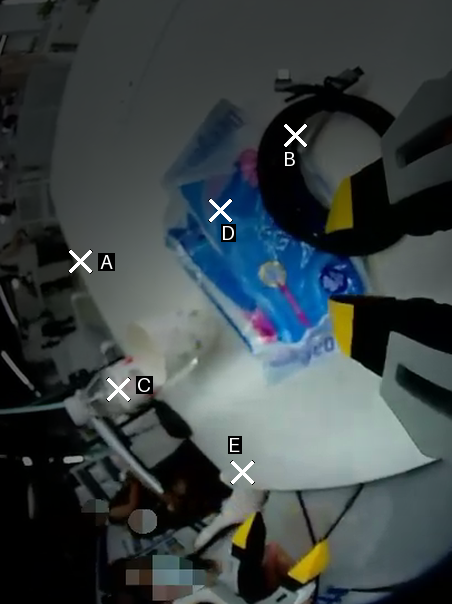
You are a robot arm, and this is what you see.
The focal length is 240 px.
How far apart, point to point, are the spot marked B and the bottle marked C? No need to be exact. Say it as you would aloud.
two hundred seventy-five millimetres

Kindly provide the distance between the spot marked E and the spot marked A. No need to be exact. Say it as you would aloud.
six hundred forty-five millimetres

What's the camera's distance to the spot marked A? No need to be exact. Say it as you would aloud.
five hundred fifty-seven millimetres

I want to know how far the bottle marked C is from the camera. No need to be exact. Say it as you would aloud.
two hundred twenty-three millimetres

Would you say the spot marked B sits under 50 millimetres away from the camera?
no

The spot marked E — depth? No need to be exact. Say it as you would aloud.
three hundred seventy-two millimetres

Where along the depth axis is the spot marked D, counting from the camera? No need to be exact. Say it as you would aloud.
one hundred fifty-two millimetres

